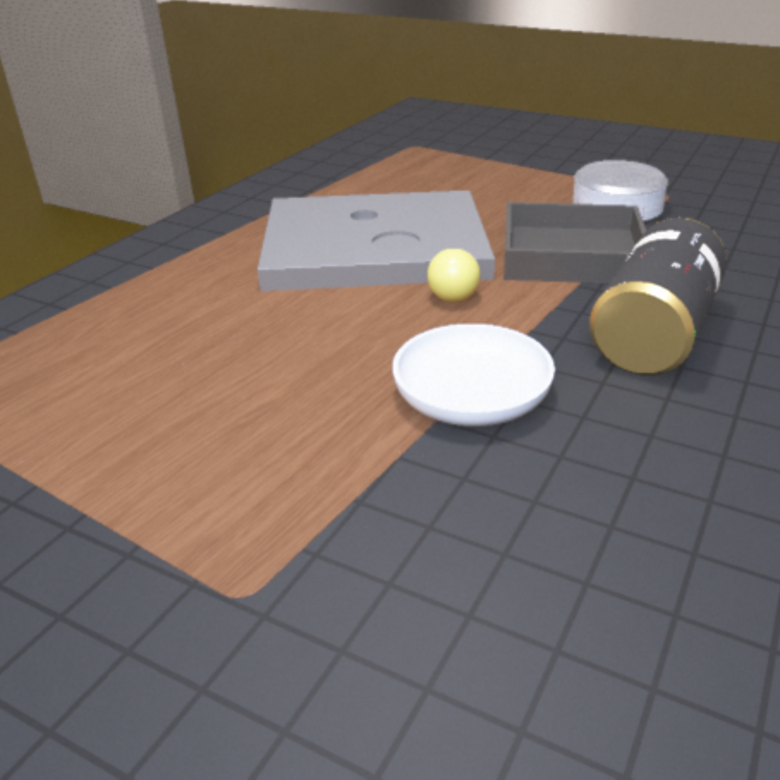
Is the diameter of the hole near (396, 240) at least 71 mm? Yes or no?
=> no
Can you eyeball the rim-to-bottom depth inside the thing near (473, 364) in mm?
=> 16
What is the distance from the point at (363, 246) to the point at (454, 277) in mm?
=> 104
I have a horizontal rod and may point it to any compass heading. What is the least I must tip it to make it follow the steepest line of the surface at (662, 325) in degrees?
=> 90
